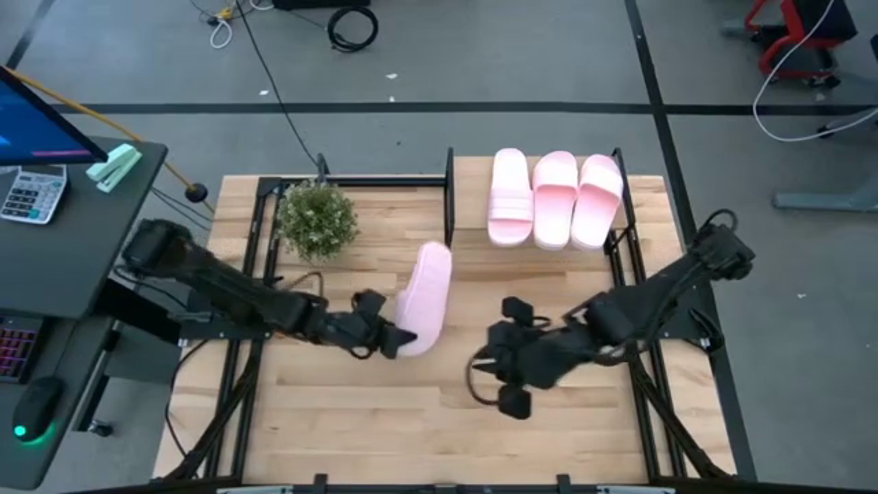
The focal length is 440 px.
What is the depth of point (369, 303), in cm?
82.0
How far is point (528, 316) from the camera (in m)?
0.73
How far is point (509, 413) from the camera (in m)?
0.63
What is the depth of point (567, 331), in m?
0.59
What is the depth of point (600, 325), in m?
0.58
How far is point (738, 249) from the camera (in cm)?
66.0
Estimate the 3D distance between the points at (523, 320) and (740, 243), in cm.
34.9
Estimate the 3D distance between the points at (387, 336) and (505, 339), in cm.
23.5
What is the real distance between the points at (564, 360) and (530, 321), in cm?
18.6
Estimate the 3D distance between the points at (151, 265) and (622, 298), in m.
0.70
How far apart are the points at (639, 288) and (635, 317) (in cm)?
4.4
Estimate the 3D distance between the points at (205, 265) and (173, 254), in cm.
8.1
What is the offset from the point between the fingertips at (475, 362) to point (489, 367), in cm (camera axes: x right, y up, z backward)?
1.9, 0.4, 4.0
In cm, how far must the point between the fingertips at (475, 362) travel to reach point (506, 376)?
8.3
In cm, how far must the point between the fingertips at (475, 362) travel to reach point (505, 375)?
8.4
